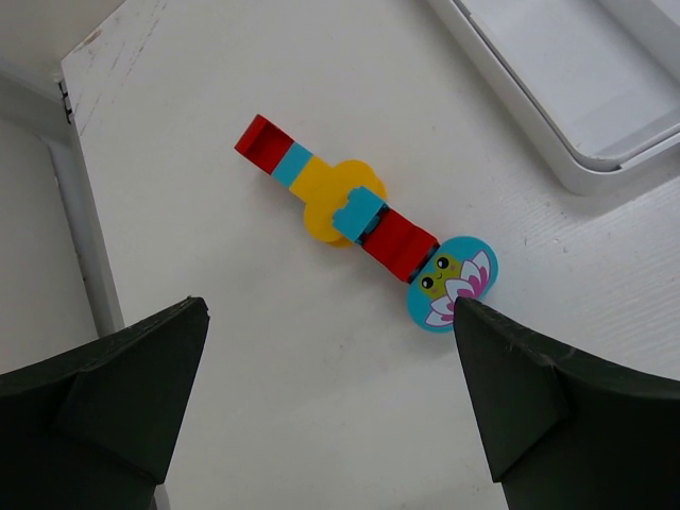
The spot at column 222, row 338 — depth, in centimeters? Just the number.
35.1
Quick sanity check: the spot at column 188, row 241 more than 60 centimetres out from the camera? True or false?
false
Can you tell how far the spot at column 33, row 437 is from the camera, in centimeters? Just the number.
6.9
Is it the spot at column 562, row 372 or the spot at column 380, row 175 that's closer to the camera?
spot at column 562, row 372
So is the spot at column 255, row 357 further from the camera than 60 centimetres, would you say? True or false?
false
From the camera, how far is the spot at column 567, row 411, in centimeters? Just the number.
7.4
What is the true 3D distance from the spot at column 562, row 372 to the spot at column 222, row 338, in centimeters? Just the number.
31.0
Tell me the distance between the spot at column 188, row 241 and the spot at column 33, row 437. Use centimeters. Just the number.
33.1
